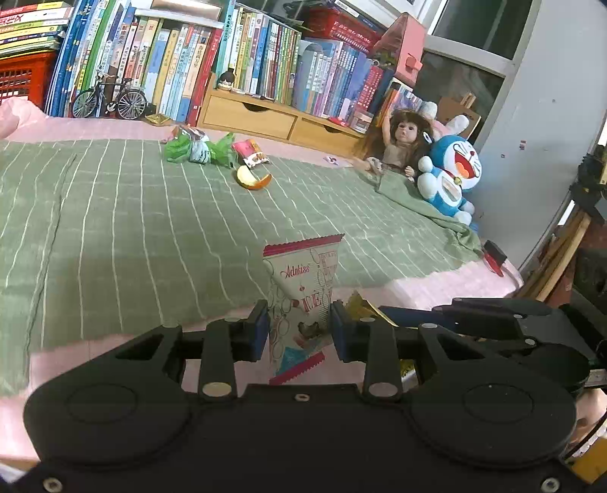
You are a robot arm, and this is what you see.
- I'd like the distance from the camera to the surface at <304, 127>. No need to be exact.
- 72 cm.
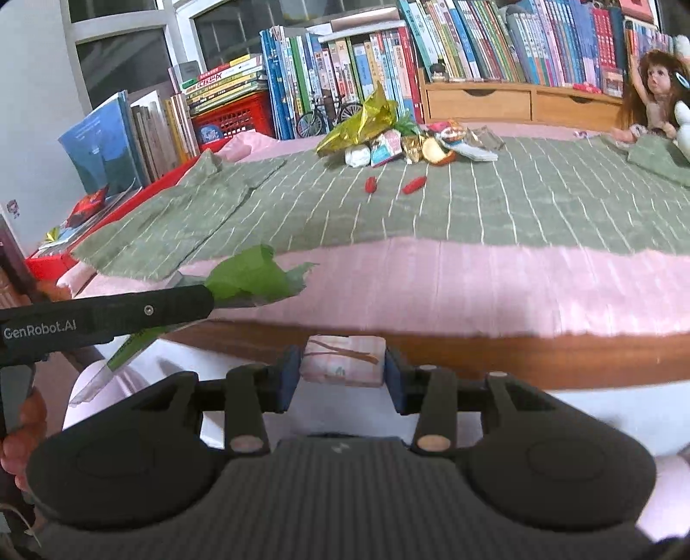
- I'd like the distance from the camera to the surface at <220, 219>. No need to be exact.
- 38 cm.
